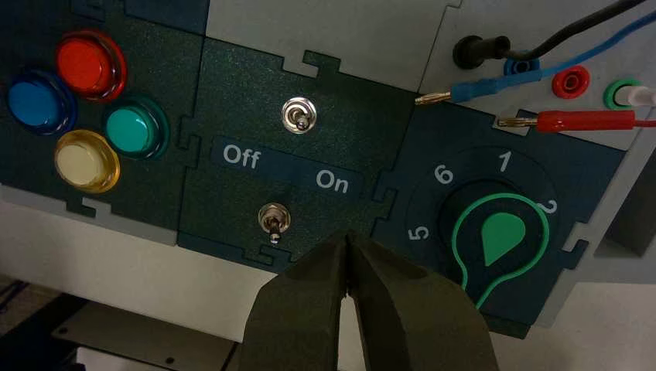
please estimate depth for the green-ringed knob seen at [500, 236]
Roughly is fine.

about 6 inches

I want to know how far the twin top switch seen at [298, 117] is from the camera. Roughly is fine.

about 6 inches

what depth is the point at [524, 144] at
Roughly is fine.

about 6 inches

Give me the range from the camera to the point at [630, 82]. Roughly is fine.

about 5 inches

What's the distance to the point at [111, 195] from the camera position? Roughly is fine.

about 7 inches

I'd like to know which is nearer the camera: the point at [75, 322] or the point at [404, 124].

the point at [404, 124]

